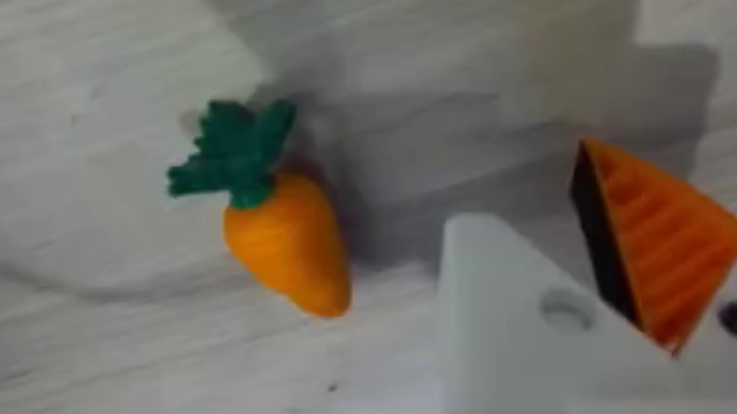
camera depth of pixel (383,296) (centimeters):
21.4
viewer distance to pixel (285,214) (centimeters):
17.0
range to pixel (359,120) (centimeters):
18.4
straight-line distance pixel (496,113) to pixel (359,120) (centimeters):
3.7
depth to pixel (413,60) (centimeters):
17.6
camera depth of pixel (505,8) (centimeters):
16.8
